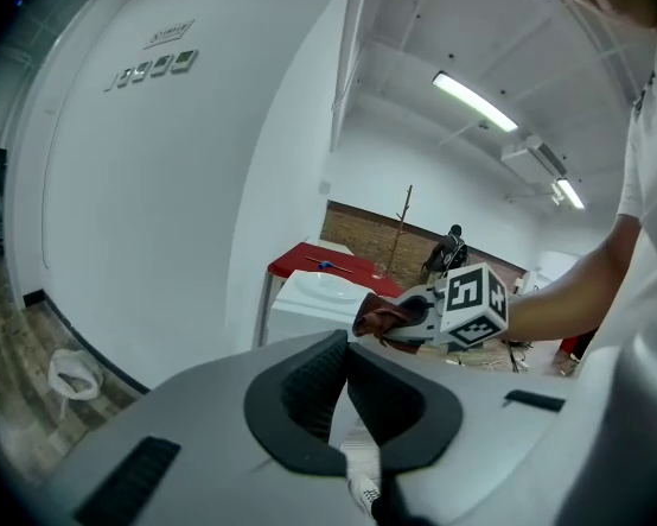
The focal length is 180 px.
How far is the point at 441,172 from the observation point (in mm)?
2662

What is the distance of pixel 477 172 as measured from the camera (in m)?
2.63

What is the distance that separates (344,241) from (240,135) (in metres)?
2.71

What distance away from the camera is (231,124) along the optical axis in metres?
0.38

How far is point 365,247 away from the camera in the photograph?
10.135 feet

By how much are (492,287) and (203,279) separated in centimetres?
62.7

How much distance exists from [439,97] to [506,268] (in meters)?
3.91

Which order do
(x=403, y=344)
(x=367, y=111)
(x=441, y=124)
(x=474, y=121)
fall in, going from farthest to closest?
(x=367, y=111) > (x=441, y=124) > (x=474, y=121) > (x=403, y=344)

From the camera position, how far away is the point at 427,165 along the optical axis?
264.4 centimetres

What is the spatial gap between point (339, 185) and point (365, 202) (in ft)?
1.65

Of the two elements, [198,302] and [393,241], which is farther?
[393,241]

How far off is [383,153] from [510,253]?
3.71m

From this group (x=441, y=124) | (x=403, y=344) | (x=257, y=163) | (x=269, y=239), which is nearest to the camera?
(x=403, y=344)

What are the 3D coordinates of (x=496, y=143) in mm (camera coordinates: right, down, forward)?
(2752, -1994, 1869)

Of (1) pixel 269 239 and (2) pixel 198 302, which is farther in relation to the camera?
(1) pixel 269 239

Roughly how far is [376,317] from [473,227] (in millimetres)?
3884

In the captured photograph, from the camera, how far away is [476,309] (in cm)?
15.6

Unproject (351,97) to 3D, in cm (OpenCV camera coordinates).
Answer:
(27.4, -230.9, 193.8)

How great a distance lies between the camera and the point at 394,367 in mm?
74

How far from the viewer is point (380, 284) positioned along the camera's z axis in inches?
43.27

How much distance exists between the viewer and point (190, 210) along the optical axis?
422mm

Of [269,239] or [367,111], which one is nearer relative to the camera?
[269,239]

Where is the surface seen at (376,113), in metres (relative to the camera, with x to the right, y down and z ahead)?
(0.775, -2.572, 2.443)
